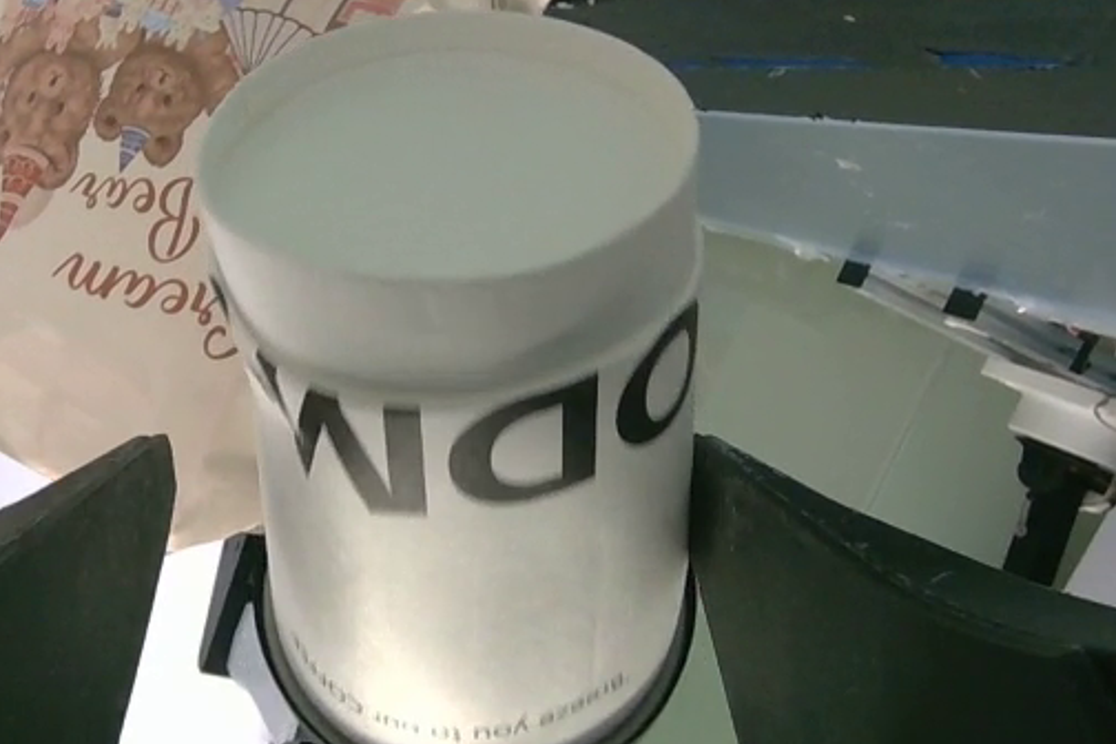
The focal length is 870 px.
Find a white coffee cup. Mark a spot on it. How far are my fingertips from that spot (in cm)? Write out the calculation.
Where the fingertips would meet: pixel (423, 442), depth: about 14.9 cm
White coffee cup: pixel (463, 408), depth: about 9.7 cm
Forward = object depth - fingertip depth = 9.7 - 14.9 = -5.2 cm
Right of the fingertips: about 0.5 cm
Down from the fingertips: about -1.0 cm
Distance = sqrt(forward^2 + right^2 + down^2) = sqrt((-5.2)^2 + 0.5^2 + (-1.0)^2) = 5.3 cm
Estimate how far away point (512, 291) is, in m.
0.089
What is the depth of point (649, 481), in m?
0.116
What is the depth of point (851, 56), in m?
0.324
